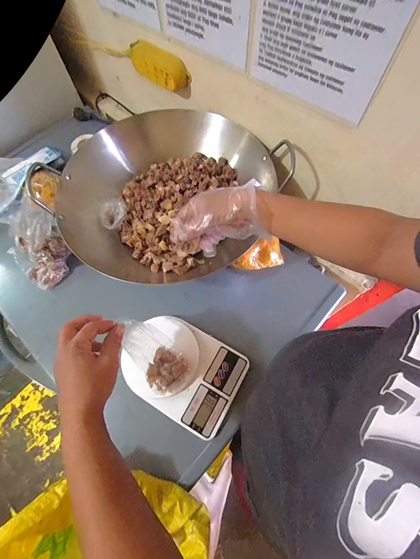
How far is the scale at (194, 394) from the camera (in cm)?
45.1
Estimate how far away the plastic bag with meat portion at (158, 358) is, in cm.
41.3
